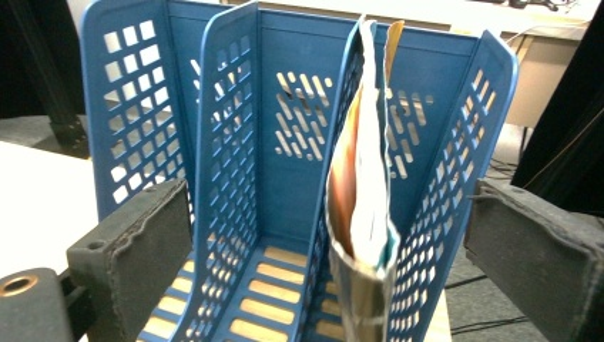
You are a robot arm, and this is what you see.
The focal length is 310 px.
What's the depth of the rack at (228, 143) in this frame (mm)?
238

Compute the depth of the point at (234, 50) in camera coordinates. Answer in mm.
229

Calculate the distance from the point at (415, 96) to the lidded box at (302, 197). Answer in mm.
not in the image

